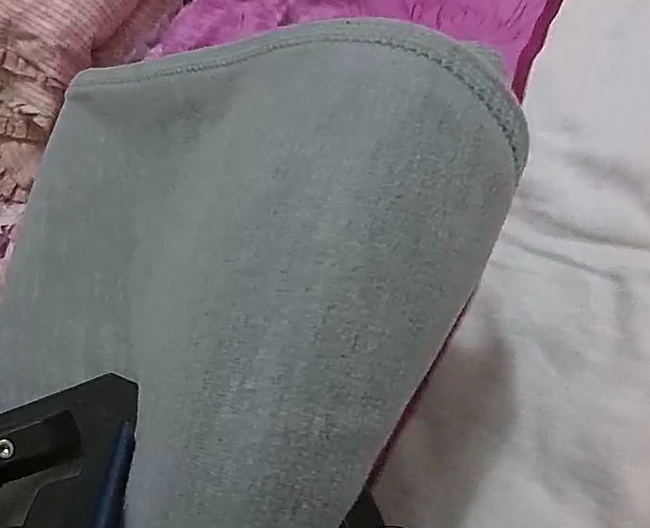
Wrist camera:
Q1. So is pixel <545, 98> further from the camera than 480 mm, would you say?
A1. no

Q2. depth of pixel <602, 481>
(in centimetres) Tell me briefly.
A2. The camera is separated from pixel <602, 481> by 12.9 cm.

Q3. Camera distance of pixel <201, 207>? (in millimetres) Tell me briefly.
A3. In camera coordinates, pixel <201, 207> has a depth of 107 mm.

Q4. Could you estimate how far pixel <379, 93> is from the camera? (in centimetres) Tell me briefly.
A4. The depth of pixel <379, 93> is 9.0 cm.

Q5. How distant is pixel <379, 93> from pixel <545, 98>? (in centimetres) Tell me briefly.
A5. The distance of pixel <545, 98> from pixel <379, 93> is about 15.2 cm.

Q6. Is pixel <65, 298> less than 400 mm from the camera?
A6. yes

